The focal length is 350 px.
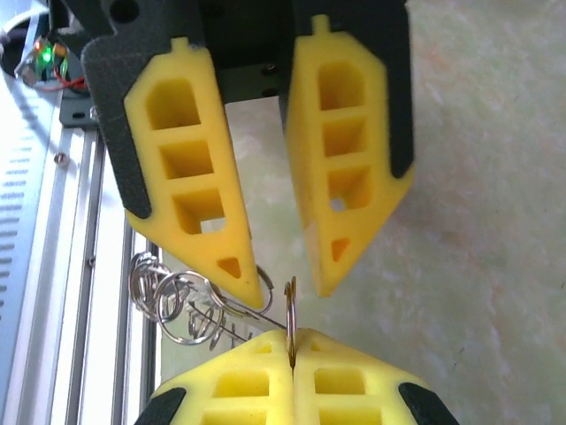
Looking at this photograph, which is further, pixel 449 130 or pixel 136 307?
pixel 449 130

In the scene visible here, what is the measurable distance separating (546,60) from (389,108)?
425 millimetres

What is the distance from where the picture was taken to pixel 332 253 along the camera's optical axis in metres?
0.086

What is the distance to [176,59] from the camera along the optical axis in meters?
0.074

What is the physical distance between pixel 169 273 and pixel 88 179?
0.113 meters

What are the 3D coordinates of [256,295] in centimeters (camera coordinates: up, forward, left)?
(-2.1, 8.7, 0.7)

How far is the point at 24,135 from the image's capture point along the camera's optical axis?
30.2 cm

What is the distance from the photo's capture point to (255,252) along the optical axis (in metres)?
0.279

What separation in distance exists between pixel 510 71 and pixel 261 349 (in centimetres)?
42.5

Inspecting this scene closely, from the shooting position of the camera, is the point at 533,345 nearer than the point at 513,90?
Yes

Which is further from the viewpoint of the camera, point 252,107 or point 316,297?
point 252,107

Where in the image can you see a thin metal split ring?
[289,305]

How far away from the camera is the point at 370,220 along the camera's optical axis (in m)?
0.085

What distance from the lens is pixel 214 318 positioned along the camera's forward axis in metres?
0.257

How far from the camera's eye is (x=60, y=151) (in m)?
0.297

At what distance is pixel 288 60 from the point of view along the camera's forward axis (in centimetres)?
9.0

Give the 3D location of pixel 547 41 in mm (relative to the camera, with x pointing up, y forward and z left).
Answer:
(196, 390, -300)

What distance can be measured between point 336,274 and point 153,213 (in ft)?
0.152
